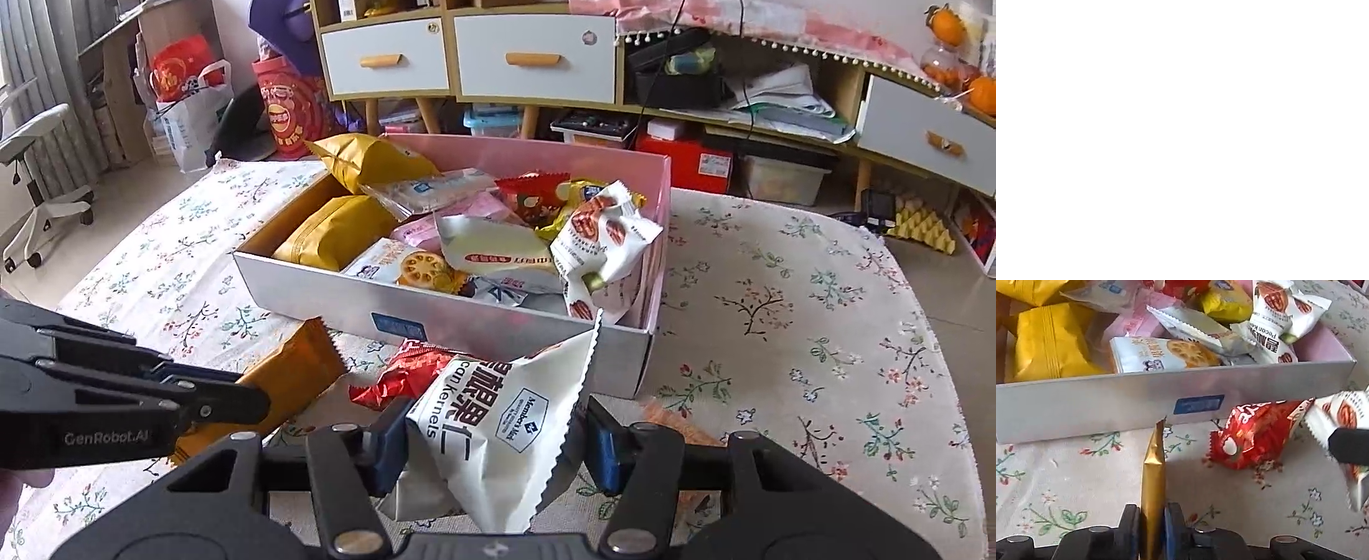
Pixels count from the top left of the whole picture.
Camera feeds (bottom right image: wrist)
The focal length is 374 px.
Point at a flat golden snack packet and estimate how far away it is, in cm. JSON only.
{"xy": [1154, 478], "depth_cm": 12.1}
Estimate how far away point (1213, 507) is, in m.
0.203
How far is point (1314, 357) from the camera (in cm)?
28.9
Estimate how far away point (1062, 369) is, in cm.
20.8
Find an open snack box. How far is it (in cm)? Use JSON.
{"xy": [1155, 403], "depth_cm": 22.1}
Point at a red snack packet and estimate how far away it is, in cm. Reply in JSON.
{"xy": [1255, 433], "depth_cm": 20.3}
